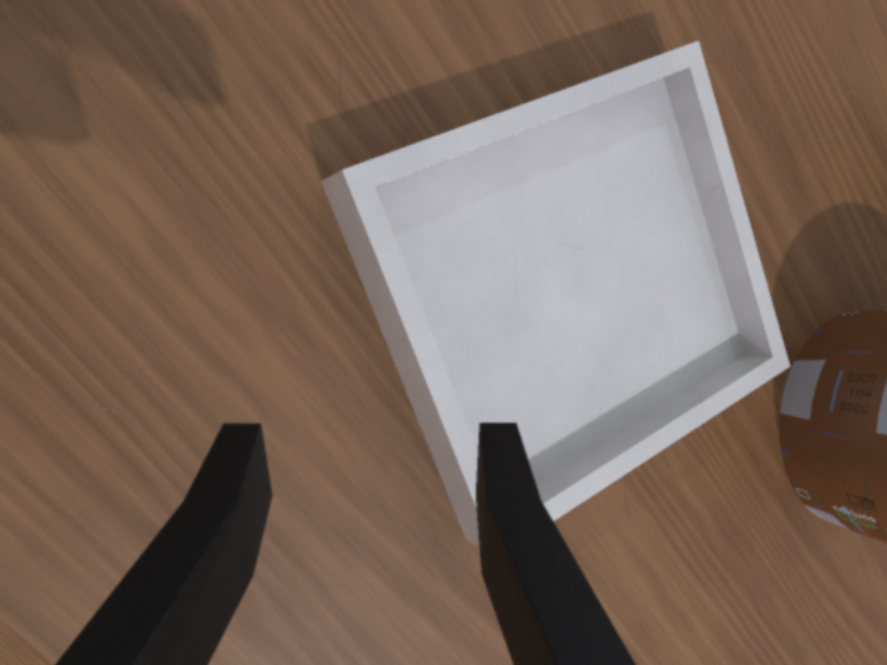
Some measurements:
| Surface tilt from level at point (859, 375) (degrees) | 88° |
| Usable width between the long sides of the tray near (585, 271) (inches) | 5.2 in |
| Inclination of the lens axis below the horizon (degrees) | 64° |
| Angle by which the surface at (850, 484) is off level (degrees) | 87° |
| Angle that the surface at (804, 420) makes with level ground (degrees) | 85° |
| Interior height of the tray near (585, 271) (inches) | 0.6 in |
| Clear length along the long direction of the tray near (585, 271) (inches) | 5.9 in |
